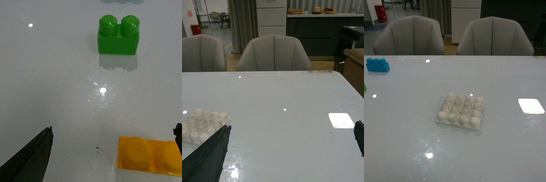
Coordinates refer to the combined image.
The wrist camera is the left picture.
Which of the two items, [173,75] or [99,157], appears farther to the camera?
[173,75]

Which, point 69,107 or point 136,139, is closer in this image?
point 136,139

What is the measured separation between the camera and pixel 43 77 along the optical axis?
0.828ft

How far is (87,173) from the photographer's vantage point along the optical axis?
0.587 feet

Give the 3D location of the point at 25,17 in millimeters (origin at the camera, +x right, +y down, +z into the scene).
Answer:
(-143, -159, 334)

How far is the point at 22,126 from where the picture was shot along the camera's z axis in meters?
0.215

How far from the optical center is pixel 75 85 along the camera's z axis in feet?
0.783

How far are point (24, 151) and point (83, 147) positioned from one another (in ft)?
0.418

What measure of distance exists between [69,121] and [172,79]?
0.553ft

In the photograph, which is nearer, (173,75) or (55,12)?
(173,75)

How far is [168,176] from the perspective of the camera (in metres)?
0.167

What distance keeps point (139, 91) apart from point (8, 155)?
20.0 centimetres

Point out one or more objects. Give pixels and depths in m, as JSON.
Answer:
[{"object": "yellow block", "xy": [150, 156], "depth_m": 0.138}, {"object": "green brick", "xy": [118, 35], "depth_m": 0.223}]

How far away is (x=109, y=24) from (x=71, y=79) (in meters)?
0.100

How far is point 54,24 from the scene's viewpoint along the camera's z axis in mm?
315

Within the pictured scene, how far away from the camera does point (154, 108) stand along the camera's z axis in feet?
0.686

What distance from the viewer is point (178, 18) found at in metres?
0.295

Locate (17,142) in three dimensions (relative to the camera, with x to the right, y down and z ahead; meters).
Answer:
(-0.099, 0.070, 0.205)
